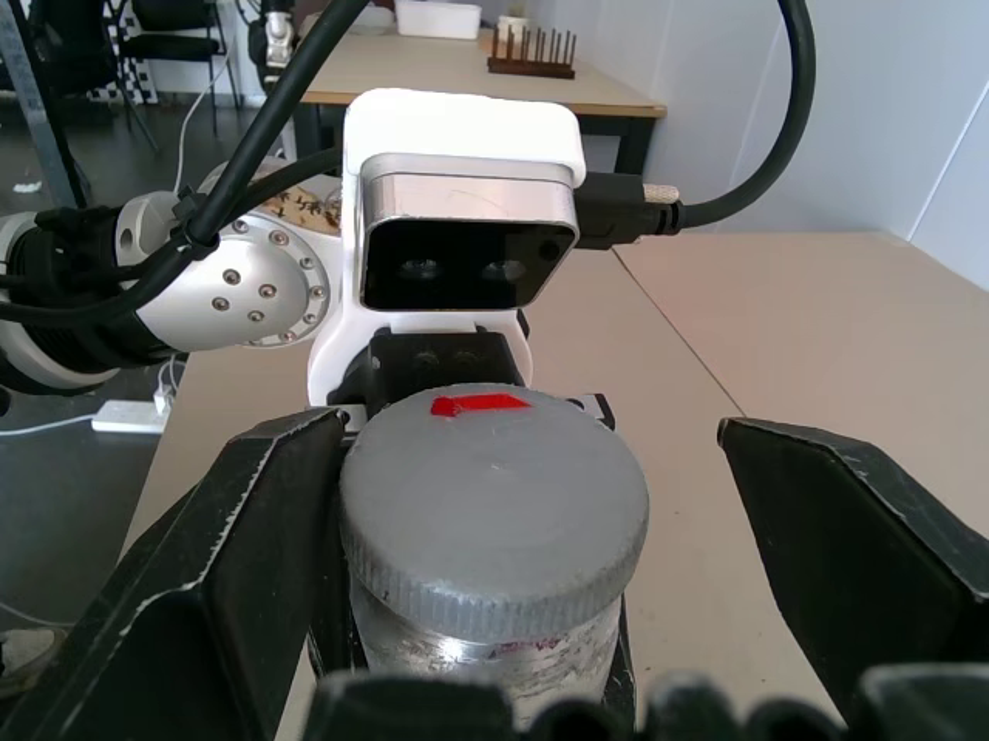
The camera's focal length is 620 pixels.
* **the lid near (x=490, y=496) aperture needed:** 4 centimetres.
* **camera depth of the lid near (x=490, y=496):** 9 centimetres.
